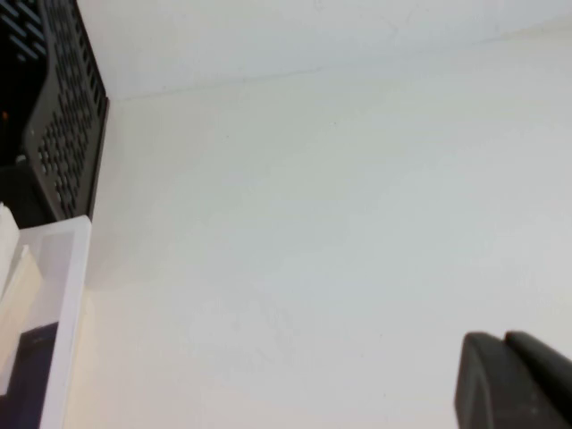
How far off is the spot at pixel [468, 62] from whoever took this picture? 56.3 cm.
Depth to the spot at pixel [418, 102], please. 50.9 cm.
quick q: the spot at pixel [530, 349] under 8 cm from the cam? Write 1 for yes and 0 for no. 0
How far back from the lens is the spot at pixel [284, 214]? 39.8 cm.
